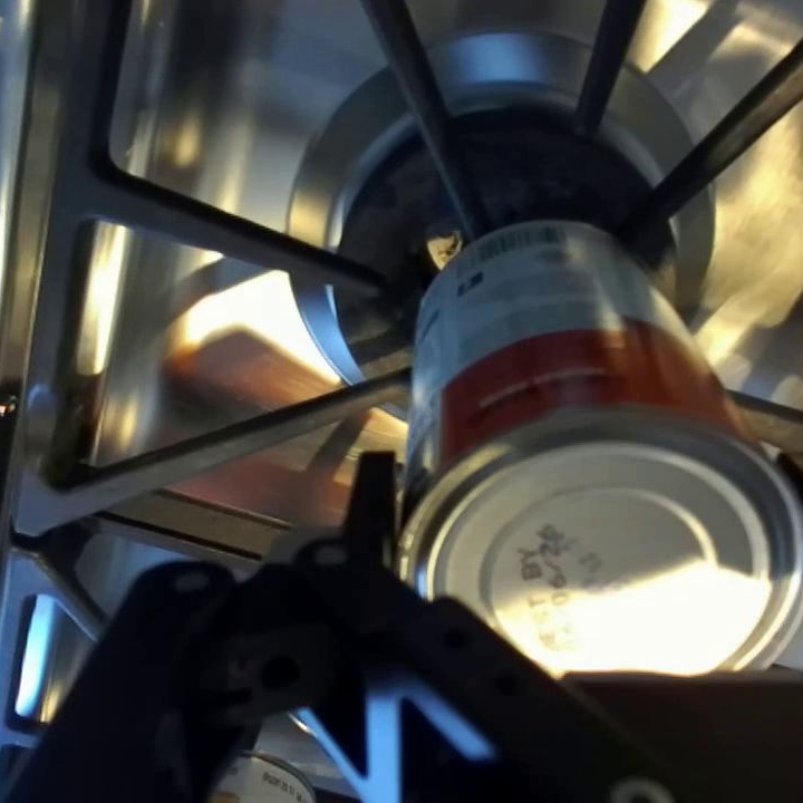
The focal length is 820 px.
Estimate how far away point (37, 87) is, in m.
0.226
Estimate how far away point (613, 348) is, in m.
0.149
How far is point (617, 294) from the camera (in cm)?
17.1
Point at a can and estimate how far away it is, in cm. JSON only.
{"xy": [608, 525], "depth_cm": 13.9}
